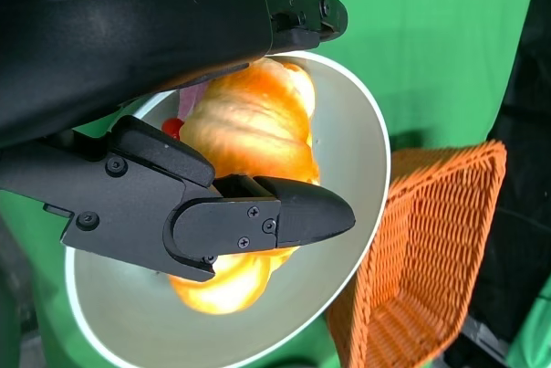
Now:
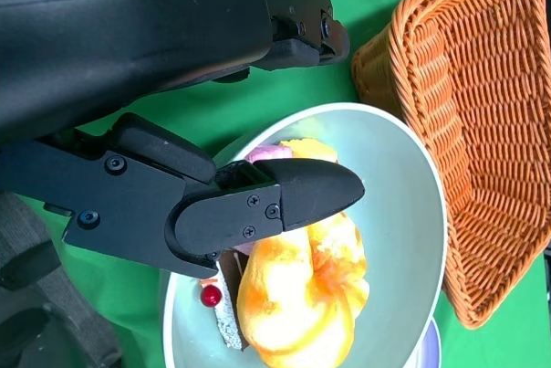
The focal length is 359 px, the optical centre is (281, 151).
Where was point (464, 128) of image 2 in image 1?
[409, 243]
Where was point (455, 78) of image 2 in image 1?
[416, 203]
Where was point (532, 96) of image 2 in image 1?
[467, 244]
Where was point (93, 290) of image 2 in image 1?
[68, 334]
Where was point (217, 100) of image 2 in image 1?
hidden
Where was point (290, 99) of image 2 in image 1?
hidden
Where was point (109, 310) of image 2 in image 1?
[75, 351]
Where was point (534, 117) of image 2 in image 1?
[462, 259]
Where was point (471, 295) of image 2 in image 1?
out of view
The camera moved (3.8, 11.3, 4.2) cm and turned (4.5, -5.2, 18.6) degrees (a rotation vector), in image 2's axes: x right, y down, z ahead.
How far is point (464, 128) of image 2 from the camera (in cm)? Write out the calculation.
Same point in image 1: (409, 243)
Lens distortion: small
With the camera's turn undone = (409, 243) rotated by (-4.5, 5.2, -18.6) degrees = (479, 223)
Disparity in y = 223 - 128 = 95 px
Pixels from centre = 223 - 151 = 72 px
Depth = (focal length * move down - pixels from centre * move ahead) / disparity = (359 * 11.3 - 72 * 4.2) / 95 = (4056.7 - 302.4) / 95 = 3754.3 / 95 = 39.5 cm
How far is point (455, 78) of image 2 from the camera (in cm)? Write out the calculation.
Same point in image 1: (416, 203)
Lens distortion: small
With the camera's turn undone = (416, 203) rotated by (-4.5, 5.2, -18.6) degrees = (471, 181)
Disparity in y = 181 - 78 = 103 px
Pixels from centre = 181 - 151 = 30 px
Depth = (focal length * move down - pixels from centre * move ahead) / disparity = (359 * 11.3 - 30 * 4.2) / 103 = (4056.7 - 126) / 103 = 3930.7 / 103 = 38.2 cm
